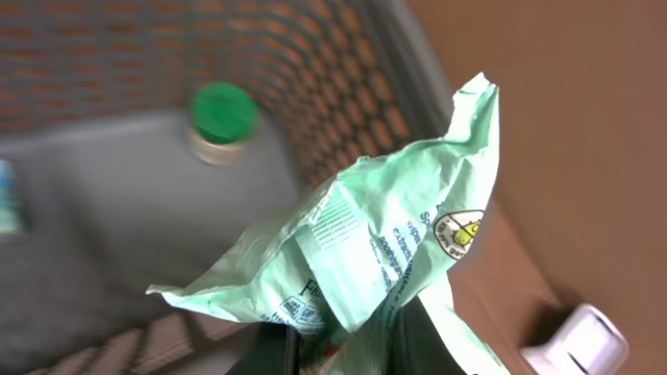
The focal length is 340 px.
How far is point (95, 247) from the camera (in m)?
0.35
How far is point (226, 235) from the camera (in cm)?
40.5
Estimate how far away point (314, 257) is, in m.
0.07
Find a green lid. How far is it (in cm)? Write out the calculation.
Location: (223, 105)
Edge pixels: (193, 113), (256, 113)
Apparent size = 256 - 193 = 63 px
Physical size: about 6.6 cm
Depth = focal length * physical size / apparent size = 340 * 6.6 / 63 = 35.6 cm
